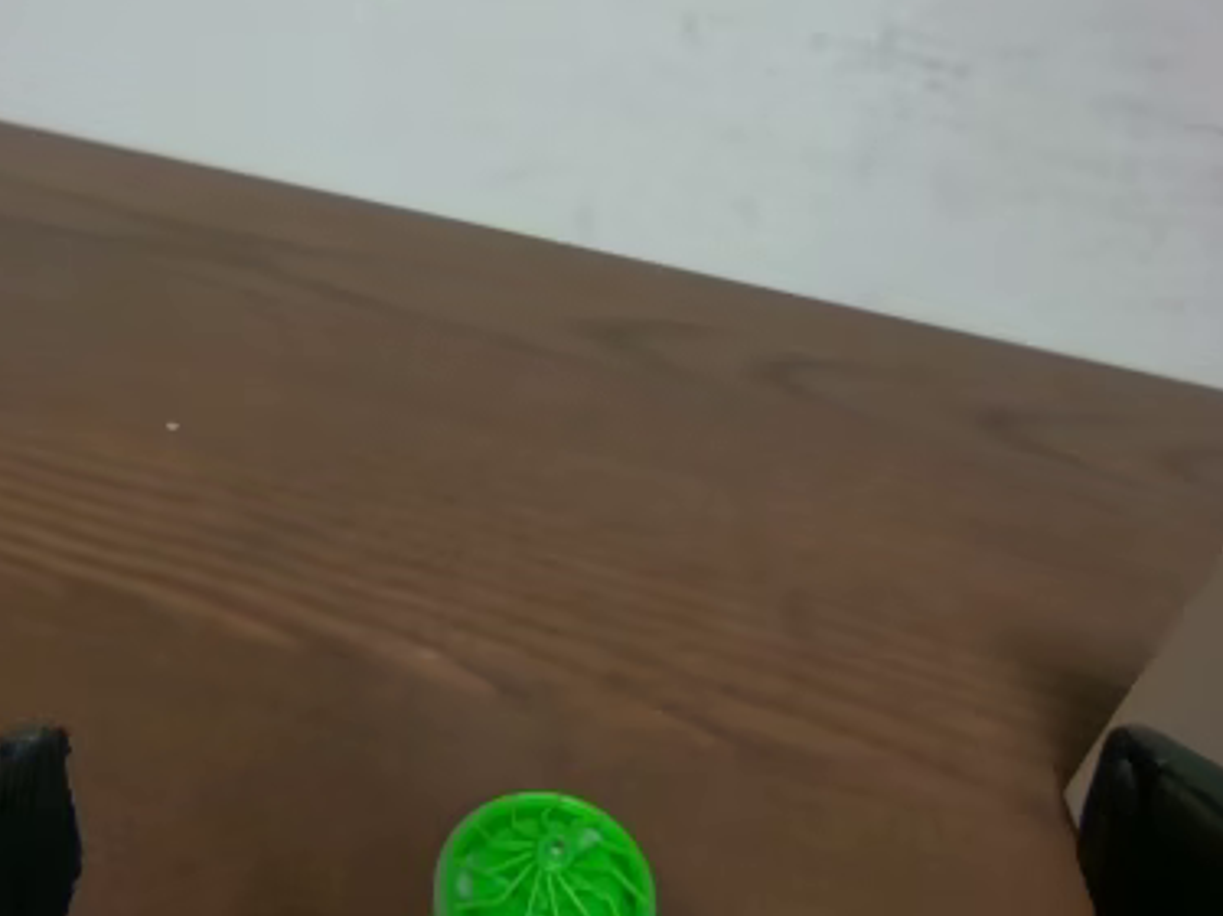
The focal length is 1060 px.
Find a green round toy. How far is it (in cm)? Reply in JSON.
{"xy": [546, 901], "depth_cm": 23.9}
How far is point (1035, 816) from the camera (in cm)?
32.0
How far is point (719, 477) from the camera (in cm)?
44.3
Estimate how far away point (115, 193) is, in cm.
57.4
